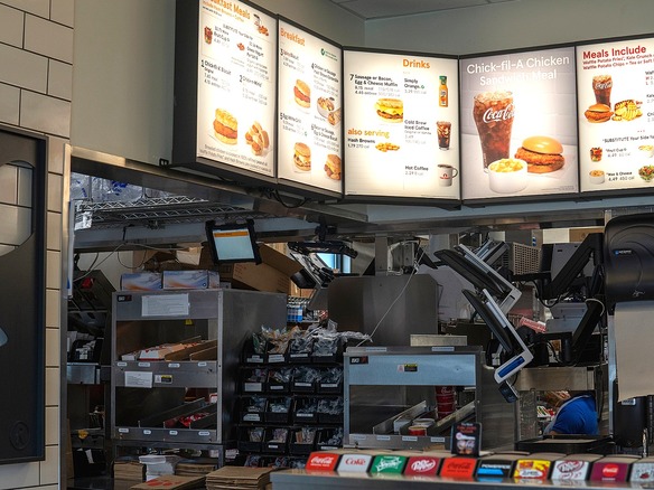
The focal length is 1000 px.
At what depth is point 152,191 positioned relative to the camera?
18.7ft

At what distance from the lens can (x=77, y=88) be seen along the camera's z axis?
4.27m

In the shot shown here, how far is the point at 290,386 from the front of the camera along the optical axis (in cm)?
562

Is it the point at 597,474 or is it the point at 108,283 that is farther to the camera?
the point at 108,283

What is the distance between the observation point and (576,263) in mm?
5161

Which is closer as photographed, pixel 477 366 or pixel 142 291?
pixel 477 366

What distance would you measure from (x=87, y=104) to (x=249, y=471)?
2075 millimetres

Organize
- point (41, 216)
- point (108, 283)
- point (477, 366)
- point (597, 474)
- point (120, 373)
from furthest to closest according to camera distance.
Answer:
point (108, 283) > point (120, 373) > point (477, 366) > point (41, 216) > point (597, 474)

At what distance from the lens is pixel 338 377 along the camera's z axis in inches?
218

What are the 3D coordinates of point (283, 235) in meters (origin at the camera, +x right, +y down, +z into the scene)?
(-0.29, -0.06, 6.65)

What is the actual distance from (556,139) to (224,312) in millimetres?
2133

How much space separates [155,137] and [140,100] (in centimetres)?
18

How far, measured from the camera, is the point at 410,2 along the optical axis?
20.0 feet

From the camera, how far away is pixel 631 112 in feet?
17.8

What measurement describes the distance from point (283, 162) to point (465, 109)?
49.1 inches

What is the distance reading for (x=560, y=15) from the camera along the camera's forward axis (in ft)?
19.4

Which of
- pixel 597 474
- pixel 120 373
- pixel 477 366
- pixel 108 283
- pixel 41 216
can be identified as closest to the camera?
pixel 597 474

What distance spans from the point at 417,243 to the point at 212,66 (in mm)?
2862

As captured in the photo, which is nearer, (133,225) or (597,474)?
(597,474)

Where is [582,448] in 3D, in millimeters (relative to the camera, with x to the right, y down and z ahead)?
(1006, 799, 3914)

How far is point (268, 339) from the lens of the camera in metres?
5.91

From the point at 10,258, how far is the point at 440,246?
3791 mm

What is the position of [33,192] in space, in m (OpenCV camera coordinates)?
(-1.18, -0.21, 4.01)
